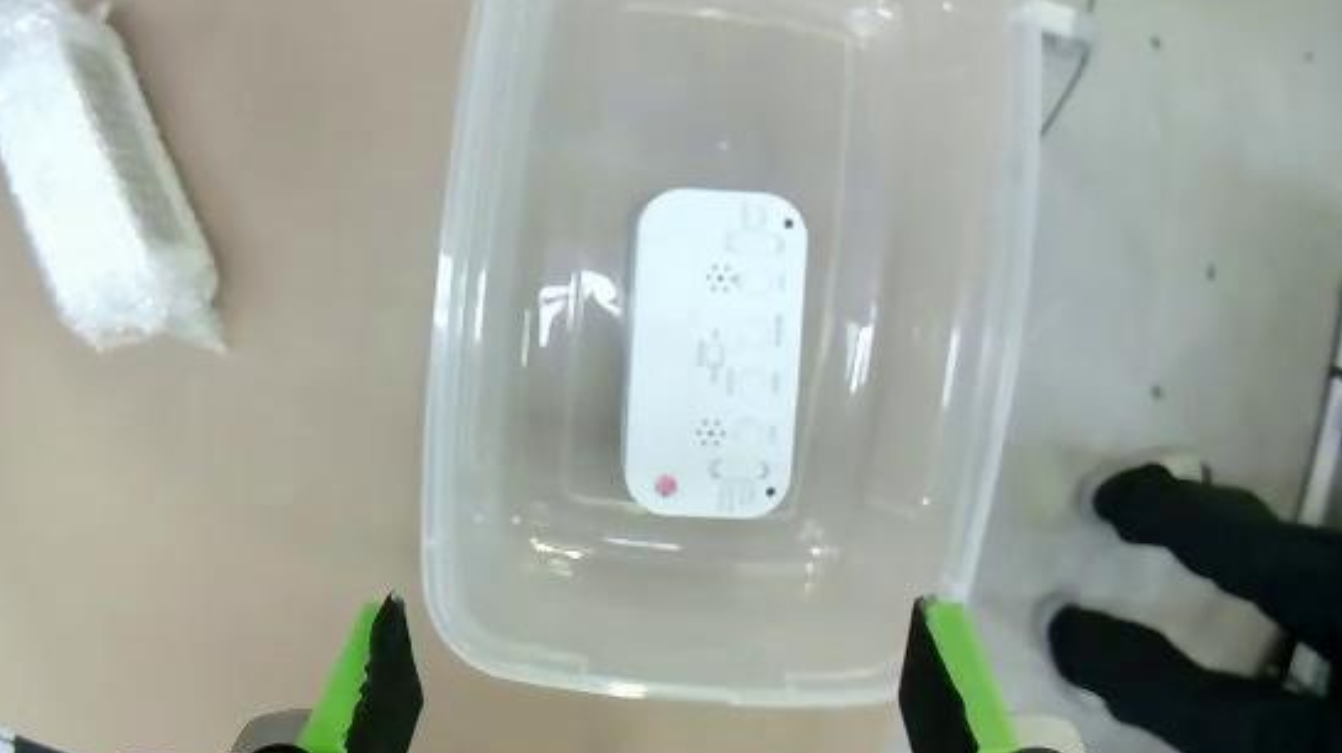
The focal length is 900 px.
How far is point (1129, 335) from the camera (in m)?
1.241
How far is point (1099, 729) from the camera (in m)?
1.314
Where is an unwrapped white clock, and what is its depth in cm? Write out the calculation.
Pixel: (715, 350)
Endpoints: (705, 515), (723, 191)
Apparent size = sqrt((723 - 705)^2 + (515 - 191)^2) = 324 px
Actual size ≈ 13.3 cm
Distance = focal length * actual size / apparent size = 900 * 13.3 / 324 = 36.9 cm
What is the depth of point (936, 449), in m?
0.364
